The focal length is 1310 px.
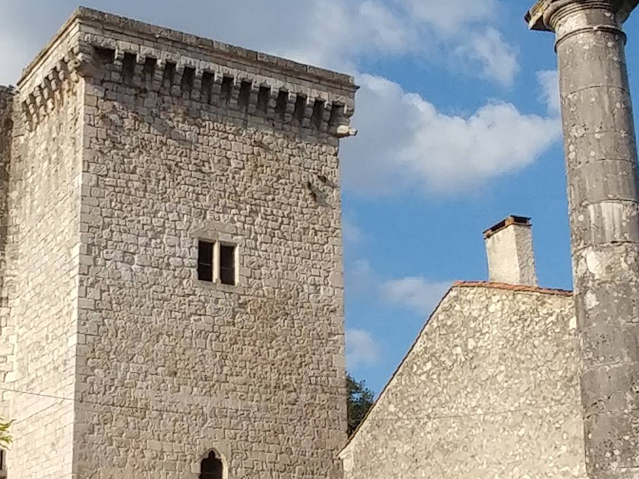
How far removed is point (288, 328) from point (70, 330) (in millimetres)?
3935

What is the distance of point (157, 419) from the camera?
2026cm

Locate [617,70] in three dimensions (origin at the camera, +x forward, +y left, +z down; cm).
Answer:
(1066, -235, -134)

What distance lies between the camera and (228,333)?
70.5 feet

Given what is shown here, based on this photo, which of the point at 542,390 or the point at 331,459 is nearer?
the point at 542,390

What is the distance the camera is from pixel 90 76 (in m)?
21.3

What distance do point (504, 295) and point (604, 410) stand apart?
8869 mm

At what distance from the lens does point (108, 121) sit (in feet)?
70.2

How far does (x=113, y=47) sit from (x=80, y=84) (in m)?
0.82

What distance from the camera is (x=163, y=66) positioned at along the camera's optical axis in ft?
72.4

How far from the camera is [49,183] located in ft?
72.6

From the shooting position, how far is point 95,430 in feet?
64.2

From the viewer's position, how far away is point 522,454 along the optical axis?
695 inches

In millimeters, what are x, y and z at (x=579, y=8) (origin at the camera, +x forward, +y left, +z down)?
(10774, -2069, -1849)

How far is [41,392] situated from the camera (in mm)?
20797

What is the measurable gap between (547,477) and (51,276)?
8.89 metres

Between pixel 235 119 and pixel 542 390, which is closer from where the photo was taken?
pixel 542 390

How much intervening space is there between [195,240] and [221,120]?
2.32 meters

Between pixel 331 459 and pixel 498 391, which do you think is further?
pixel 331 459

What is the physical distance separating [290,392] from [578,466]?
648 cm

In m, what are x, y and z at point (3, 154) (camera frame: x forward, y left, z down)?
(24.03, 5.89, -1.57)
